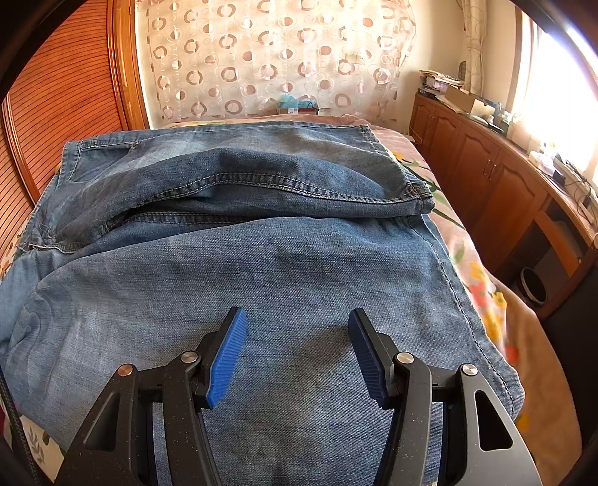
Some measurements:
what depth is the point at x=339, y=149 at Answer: I'd estimate 0.217 metres.
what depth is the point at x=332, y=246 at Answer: I'd estimate 0.140 metres.
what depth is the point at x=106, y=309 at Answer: I'd estimate 0.113 metres.
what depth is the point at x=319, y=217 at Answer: I'd estimate 0.157 metres.
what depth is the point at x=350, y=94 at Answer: I'd estimate 1.470 metres.
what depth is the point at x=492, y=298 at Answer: I'd estimate 0.382 metres.
